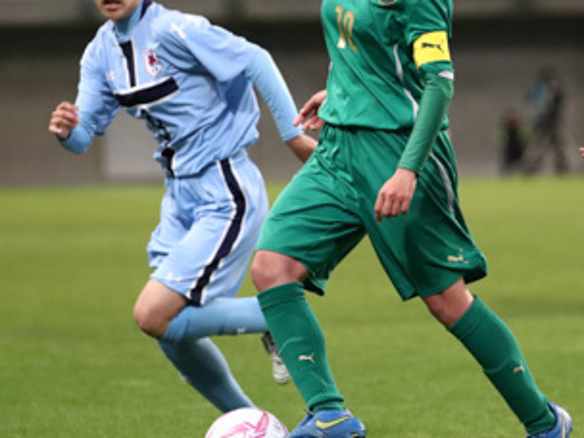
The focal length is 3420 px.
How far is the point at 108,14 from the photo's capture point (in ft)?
39.8

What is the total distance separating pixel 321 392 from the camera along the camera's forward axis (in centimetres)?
996

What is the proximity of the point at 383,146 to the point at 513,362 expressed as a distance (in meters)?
0.81

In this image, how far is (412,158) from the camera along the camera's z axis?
959cm

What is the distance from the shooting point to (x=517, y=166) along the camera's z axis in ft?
223

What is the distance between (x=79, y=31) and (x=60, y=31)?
0.41m

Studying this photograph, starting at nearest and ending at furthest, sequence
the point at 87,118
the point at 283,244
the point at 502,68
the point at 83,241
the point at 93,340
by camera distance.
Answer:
the point at 283,244
the point at 87,118
the point at 93,340
the point at 83,241
the point at 502,68

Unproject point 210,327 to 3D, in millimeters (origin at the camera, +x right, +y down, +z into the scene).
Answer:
(-274, 365, 11533)

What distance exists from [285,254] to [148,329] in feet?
4.53

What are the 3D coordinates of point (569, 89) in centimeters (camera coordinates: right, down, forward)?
(577, -269, 7100)

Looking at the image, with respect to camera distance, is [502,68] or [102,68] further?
[502,68]

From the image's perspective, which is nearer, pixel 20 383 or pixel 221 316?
pixel 221 316

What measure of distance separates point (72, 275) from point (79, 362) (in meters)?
9.67

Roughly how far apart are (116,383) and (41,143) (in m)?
53.3

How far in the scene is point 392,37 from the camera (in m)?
9.97

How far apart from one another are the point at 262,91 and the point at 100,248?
67.1 feet

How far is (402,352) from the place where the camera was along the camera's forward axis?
17636 millimetres

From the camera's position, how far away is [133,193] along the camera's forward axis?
5849 cm

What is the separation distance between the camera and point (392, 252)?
10.1 metres

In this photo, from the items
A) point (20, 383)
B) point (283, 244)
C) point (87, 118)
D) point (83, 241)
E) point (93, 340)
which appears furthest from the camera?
point (83, 241)

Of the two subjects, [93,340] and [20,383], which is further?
[93,340]

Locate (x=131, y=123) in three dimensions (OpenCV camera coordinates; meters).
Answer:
(-3.25, -1.93, 69.42)

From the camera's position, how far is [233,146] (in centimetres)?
1224
